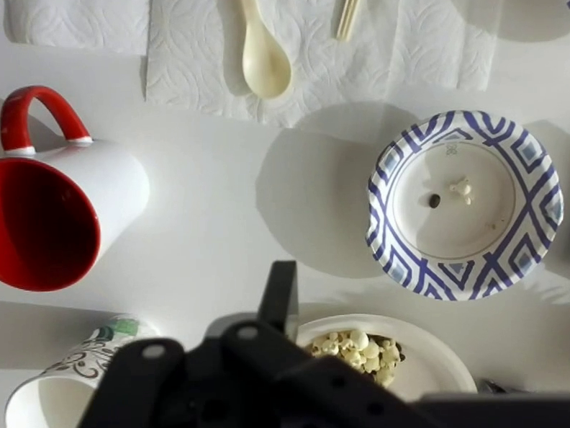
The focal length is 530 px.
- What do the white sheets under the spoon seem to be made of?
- They look like embossed paper towel.
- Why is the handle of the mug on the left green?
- It's actually red, not green.
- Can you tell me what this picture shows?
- A dark gripper hovers over a white table with a red and white mug, a patterned cup, a blue-patterned bowl, a plate of pale and dark pieces, and a spoon on paper towels.
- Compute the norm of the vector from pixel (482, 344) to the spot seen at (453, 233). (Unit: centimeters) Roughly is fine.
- 11 centimeters.
